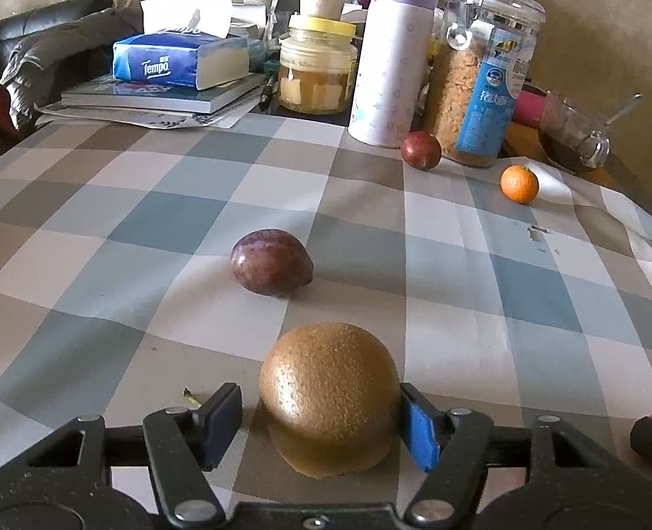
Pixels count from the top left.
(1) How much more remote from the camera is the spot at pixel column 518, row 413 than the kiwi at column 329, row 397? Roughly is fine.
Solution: 2 in
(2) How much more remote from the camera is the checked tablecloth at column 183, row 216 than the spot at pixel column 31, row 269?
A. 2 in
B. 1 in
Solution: A
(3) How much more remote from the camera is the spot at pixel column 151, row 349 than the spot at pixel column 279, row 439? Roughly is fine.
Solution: 2 in
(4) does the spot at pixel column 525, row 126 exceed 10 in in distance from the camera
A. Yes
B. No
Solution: A
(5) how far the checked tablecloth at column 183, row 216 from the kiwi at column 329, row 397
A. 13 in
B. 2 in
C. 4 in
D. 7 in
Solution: D
